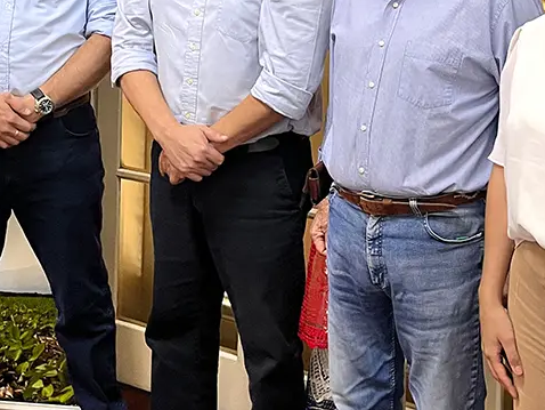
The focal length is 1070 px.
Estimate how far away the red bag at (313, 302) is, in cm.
248.0
